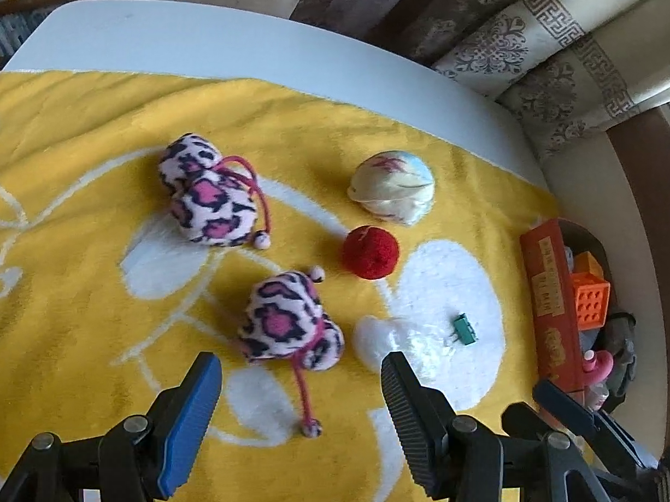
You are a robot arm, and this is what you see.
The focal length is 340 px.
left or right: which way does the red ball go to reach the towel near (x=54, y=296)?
Left

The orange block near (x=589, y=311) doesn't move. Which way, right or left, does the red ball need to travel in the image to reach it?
Right

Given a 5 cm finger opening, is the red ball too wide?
No

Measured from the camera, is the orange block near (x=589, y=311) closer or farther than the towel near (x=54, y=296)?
Farther

